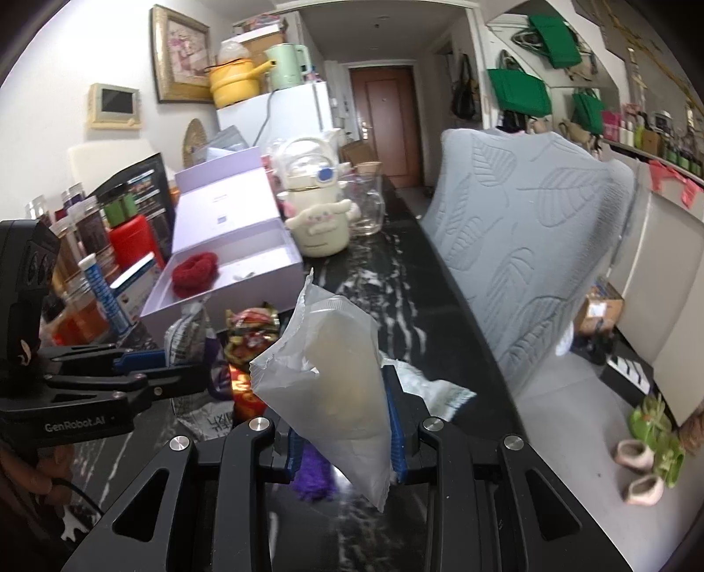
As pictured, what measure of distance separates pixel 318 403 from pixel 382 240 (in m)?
0.423

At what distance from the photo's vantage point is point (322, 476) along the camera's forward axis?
0.507 feet

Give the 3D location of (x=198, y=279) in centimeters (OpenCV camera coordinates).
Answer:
(-22.7, -3.3, 37.4)

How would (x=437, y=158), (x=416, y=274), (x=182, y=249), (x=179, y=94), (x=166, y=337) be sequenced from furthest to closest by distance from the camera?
(x=437, y=158) > (x=179, y=94) > (x=182, y=249) > (x=416, y=274) > (x=166, y=337)

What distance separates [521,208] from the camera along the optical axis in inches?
12.02

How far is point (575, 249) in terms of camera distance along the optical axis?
0.639 ft

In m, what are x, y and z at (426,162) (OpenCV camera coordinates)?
(1.153, -1.984, 3.412)

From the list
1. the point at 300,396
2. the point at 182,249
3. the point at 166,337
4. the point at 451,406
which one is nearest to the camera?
the point at 300,396

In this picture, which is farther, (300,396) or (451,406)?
(451,406)

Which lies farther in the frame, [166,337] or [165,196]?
[165,196]

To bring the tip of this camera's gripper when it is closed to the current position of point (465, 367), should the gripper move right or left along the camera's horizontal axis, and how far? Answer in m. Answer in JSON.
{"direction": "right", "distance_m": 0.107}

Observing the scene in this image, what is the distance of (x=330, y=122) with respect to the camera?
3.213 feet

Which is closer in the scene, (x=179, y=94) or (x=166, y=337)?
(x=166, y=337)

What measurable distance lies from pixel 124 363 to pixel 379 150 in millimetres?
4058

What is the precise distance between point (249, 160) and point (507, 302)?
61.5cm

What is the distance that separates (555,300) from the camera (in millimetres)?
224

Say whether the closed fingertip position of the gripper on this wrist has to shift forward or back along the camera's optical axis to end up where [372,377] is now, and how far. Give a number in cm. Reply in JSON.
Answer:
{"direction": "back", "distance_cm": 4.0}

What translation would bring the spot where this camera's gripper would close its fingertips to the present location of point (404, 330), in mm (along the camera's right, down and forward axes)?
(59, -5, 147)

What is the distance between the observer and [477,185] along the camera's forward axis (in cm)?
41.4

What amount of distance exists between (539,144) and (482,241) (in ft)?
0.647

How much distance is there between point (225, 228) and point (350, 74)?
384.7 cm

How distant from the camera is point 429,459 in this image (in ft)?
0.222

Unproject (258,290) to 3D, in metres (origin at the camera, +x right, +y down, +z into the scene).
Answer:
(-0.102, -0.012, 0.307)

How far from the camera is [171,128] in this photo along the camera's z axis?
717 mm

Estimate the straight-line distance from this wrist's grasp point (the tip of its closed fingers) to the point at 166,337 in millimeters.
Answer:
113

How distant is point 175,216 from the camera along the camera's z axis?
0.519 m

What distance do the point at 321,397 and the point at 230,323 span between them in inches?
7.91
